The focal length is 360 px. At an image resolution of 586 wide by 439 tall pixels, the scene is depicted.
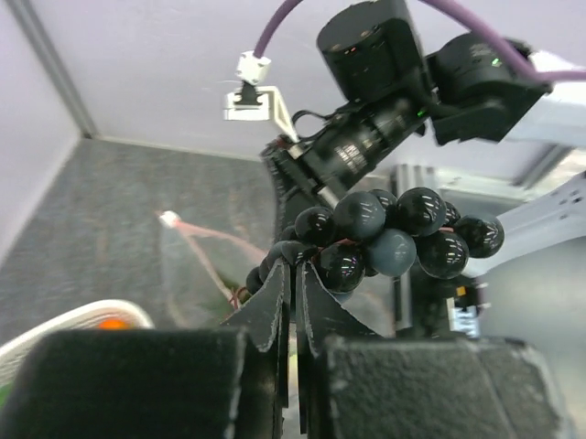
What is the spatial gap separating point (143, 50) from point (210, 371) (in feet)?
2.496

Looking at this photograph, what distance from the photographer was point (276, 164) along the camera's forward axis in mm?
305

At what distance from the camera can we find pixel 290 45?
2.027 feet

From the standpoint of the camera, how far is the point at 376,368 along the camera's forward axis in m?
0.033

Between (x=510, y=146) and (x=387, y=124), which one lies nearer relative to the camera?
(x=387, y=124)

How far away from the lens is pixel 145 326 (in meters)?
0.506

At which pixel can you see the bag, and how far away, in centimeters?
[197, 274], 64.8 centimeters

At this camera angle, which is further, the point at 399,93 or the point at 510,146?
the point at 510,146

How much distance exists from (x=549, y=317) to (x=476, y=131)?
534 millimetres

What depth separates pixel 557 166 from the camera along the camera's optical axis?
783 millimetres

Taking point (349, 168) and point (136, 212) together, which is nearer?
point (349, 168)

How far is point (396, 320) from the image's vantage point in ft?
2.076

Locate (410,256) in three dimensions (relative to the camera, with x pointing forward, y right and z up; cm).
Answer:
(13.2, 4.1, -1.3)

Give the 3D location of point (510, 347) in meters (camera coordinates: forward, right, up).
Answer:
(0.035, 0.021, -0.012)

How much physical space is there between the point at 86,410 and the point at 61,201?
0.820 metres

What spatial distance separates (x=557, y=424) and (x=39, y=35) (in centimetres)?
85.8

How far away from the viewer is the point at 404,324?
62.6 cm

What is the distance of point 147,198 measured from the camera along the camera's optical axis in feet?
2.398
